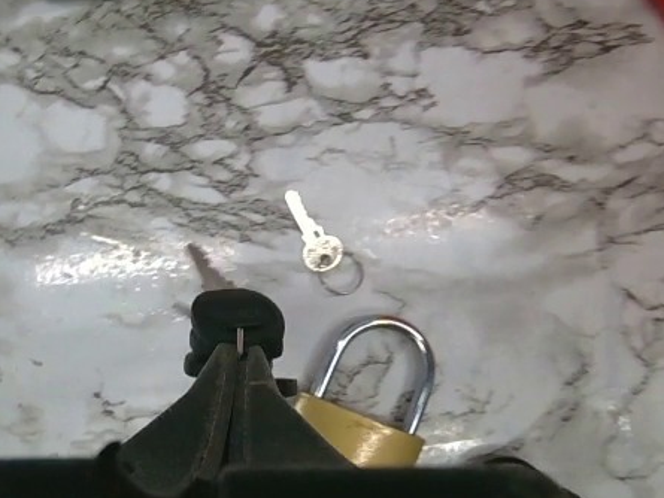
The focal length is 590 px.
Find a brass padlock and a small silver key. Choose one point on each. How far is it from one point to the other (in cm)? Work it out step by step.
Brass padlock: at (372, 443), depth ≈ 27.6 cm
Small silver key: at (323, 252), depth ≈ 29.2 cm
Gap across the image ≈ 9.4 cm
Depth gap = 29.2 − 27.6 = 1.6 cm
Distance = √(gap across the image² + depth gap²) = √(9.4² + 1.6²) = 9.5 cm
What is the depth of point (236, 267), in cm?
29.0
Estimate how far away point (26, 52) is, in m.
0.28
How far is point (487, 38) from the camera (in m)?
0.30
